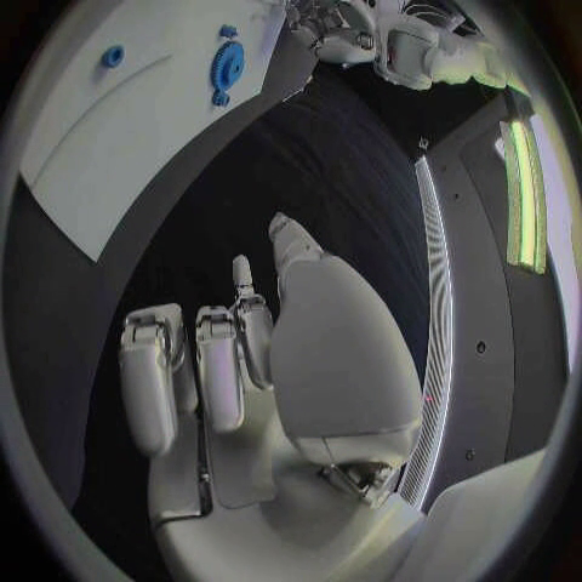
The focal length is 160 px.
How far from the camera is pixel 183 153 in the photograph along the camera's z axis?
0.606 ft

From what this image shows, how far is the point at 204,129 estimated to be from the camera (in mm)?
192
